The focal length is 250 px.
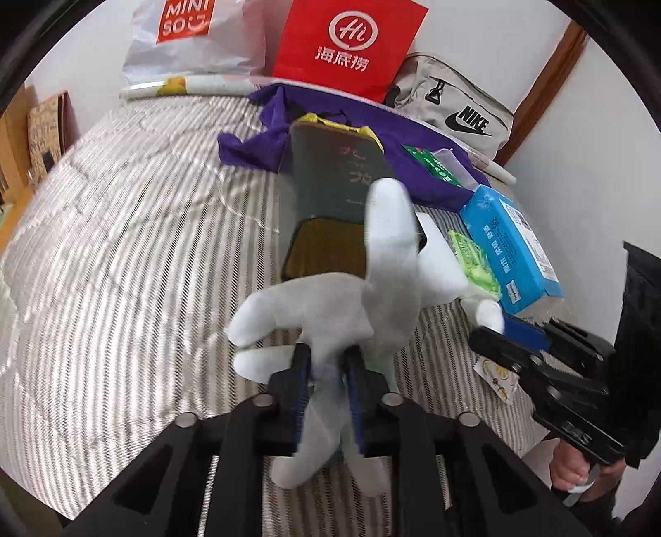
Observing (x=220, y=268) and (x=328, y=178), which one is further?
(x=220, y=268)

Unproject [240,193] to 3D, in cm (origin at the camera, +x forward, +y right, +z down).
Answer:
(19.7, -7.3, -7.9)

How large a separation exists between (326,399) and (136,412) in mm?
105

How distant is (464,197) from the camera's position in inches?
10.63

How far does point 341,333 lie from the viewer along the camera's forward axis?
107 mm

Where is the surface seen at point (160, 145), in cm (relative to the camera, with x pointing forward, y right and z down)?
(20.2, -18.1, -15.5)

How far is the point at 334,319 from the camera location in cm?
11.0

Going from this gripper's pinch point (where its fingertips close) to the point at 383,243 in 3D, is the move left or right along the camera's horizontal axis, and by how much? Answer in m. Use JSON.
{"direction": "right", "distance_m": 0.026}

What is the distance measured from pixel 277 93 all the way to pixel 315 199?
0.262 meters

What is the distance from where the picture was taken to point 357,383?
0.271ft

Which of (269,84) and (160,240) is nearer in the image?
(160,240)

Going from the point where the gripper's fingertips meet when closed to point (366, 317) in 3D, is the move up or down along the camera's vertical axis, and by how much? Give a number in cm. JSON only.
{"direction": "up", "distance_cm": 2.1}

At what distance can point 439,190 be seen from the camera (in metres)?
0.255

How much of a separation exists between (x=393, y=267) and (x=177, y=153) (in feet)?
0.791

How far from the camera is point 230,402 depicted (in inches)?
4.69

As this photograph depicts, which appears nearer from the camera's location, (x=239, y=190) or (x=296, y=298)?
(x=296, y=298)

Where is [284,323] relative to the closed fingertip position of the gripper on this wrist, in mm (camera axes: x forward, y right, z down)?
(-14, -19, -18)

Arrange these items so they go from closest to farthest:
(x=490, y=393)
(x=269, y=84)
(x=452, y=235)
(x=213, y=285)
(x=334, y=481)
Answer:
(x=334, y=481) < (x=213, y=285) < (x=490, y=393) < (x=452, y=235) < (x=269, y=84)

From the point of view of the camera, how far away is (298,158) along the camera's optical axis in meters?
0.144

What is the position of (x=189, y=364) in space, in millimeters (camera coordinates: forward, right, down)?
(121, -76, 43)

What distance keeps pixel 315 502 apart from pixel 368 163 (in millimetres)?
215

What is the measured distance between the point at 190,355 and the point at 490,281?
9.62 inches

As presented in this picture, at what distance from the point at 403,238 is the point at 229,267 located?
4.37 inches

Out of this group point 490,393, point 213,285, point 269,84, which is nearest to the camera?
point 213,285

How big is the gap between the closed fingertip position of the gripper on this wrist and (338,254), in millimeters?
56

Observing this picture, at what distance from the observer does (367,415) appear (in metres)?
0.069

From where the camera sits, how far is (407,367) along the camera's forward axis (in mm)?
163
